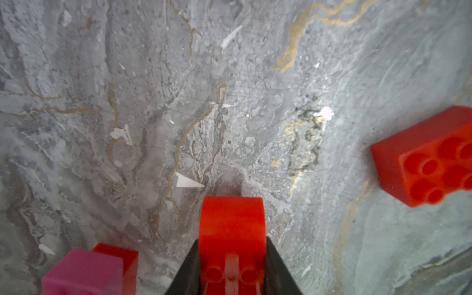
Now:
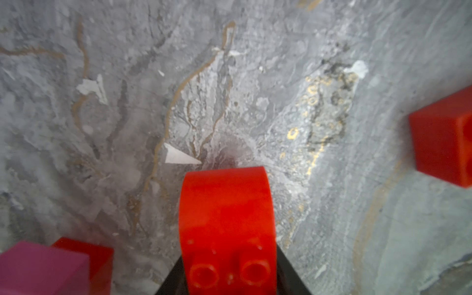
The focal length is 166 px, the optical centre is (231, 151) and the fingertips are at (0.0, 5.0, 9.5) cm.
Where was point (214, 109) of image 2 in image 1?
[212, 146]
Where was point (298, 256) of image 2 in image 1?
[286, 258]
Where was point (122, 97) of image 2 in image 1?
[143, 139]
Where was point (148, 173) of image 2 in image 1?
[163, 194]
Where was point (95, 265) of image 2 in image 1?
[126, 265]
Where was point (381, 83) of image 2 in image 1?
[345, 123]
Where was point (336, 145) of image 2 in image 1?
[312, 171]
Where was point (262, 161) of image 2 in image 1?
[252, 184]
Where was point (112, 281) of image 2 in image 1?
[137, 277]
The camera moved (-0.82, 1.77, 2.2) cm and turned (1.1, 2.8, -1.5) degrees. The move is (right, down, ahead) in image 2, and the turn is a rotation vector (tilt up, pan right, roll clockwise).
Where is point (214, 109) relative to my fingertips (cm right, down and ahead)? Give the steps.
Match in image 1: (212, 146)
Lens distortion: small
Corrected for the turn = (212, 146) rotated by (-1.1, -2.8, 1.5) degrees = (204, 149)
Shift in y = 149 - 109 = 40 px
Pixels from centre = 149 - 151 = -2 px
Depth = (focal length * move down - pixels from centre * move ahead) / shift = (166 * 1.77 - (-2) * 2.2) / 40 = (293.82 - (-4.4)) / 40 = 298.22 / 40 = 7.5 cm
Right of the camera = (x - centre x) * depth / focal length = (214 - 231) * 7.5 / 166 = -0.8 cm
Down from the camera = (y - centre y) * depth / focal length = (109 - 151) * 7.5 / 166 = -1.9 cm
Offset = (right, down, depth) - fingertips = (-0.8, -1.9, 7.5) - (0.0, 5.0, 9.5) = (-0.8, -6.9, -2.0) cm
Between the fingers? no
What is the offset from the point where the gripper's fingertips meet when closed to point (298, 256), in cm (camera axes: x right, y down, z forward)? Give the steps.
Match in image 1: (286, 258)
Lens distortion: small
Corrected for the turn = (286, 258) rotated by (-1.1, -2.8, 1.5) degrees = (275, 262)
Shift in x = 275 - 298 = -23 px
Pixels from centre = 275 - 231 = 44 px
Depth = (focal length * move right - pixels from centre * move ahead) / shift = (166 * (-0.82) - 44 * 2.2) / (-23) = (-136.12 - 96.8) / (-23) = -232.92 / (-23) = 10.1 cm
Right of the camera ~ 4.1 cm
Down from the camera ~ 6.0 cm
Offset = (right, down, depth) - fingertips = (4.1, 6.0, 10.1) - (0.0, 5.0, 9.5) = (4.1, 1.0, 0.6) cm
Between the fingers? maybe
